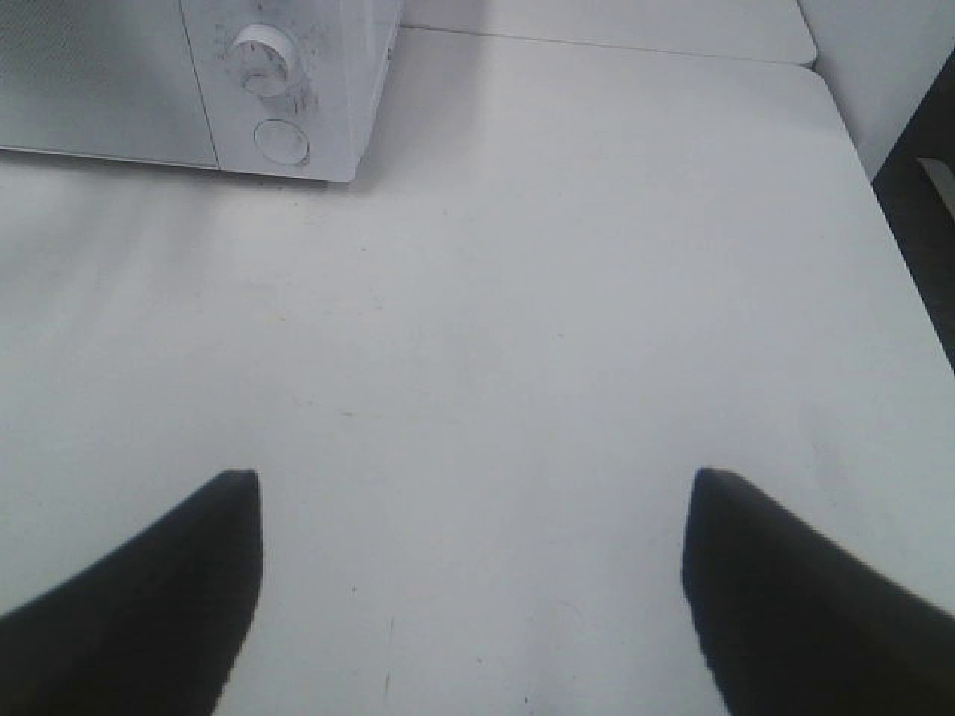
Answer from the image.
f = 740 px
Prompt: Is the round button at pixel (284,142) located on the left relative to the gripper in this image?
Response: Yes.

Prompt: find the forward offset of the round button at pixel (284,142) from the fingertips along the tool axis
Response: 406 millimetres.

